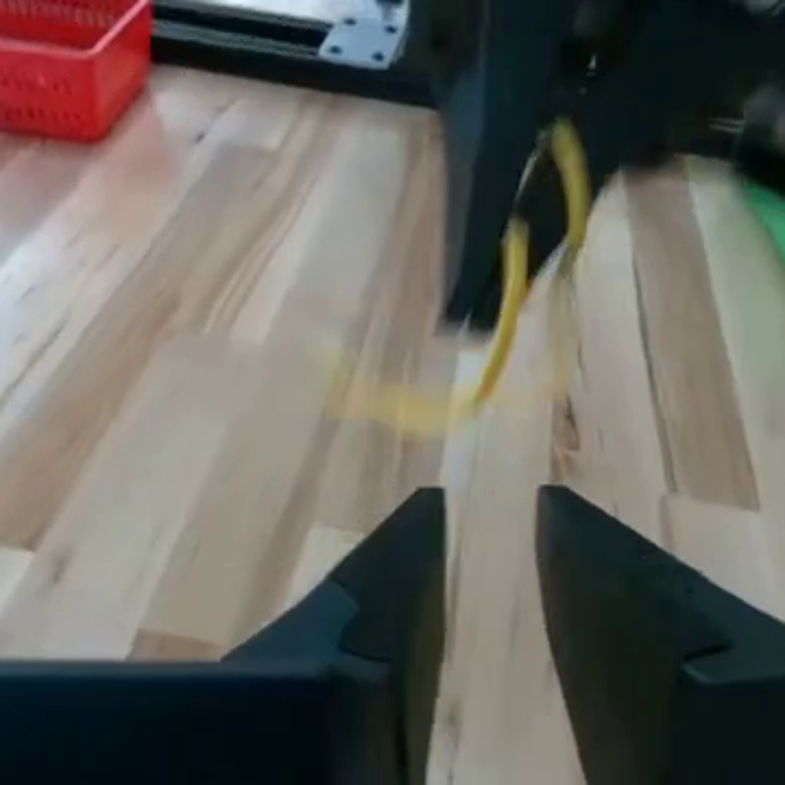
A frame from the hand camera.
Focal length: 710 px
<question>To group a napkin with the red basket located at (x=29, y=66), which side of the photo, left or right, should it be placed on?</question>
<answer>Left.</answer>
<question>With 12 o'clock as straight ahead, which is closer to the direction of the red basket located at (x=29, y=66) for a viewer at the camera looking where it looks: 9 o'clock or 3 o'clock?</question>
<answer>9 o'clock.</answer>
